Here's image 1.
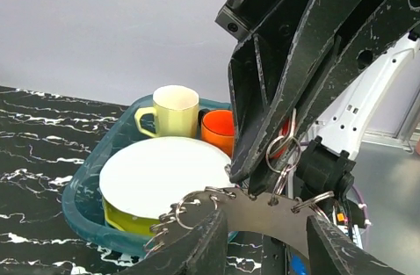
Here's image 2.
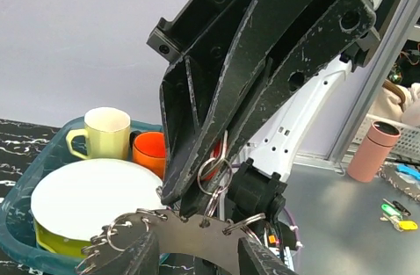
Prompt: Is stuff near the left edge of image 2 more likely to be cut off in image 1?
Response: no

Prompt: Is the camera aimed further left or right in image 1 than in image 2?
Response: left

